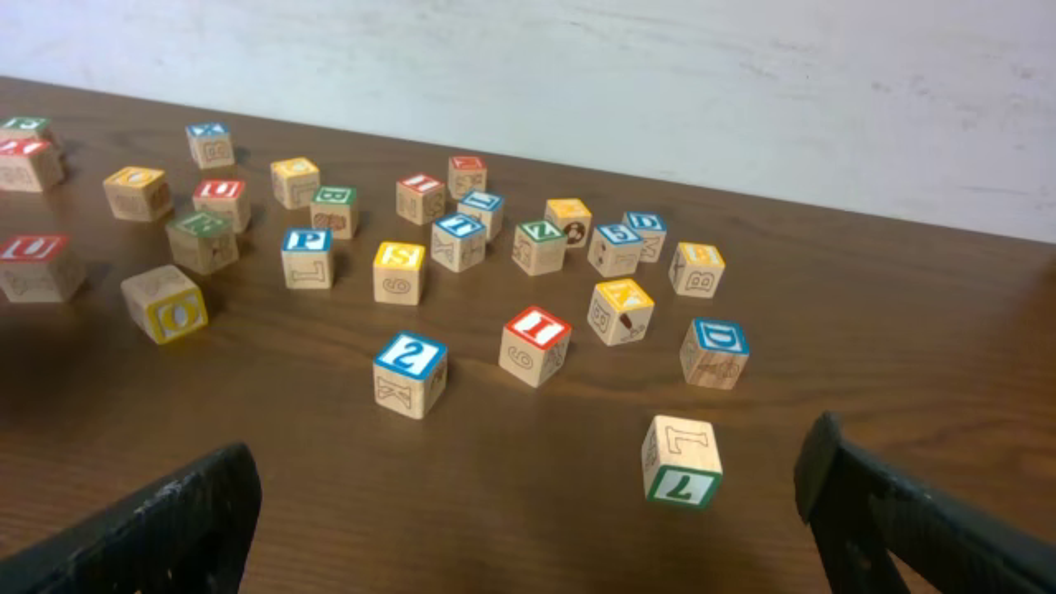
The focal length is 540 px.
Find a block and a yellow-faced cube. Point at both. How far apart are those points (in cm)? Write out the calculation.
Block: at (413, 360), depth ≈ 27.9 cm
Yellow-faced cube: at (162, 296), depth ≈ 29.4 cm
Difference in the image plane ≈ 14.6 cm
Depth difference = 29.4 - 27.9 = 1.5 cm
Straight-line distance = √(difference in the image plane² + depth difference²) = √(14.6² + 1.5²) = 14.7 cm
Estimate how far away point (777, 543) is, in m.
0.254
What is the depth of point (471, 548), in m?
0.233
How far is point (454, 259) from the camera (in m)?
0.395
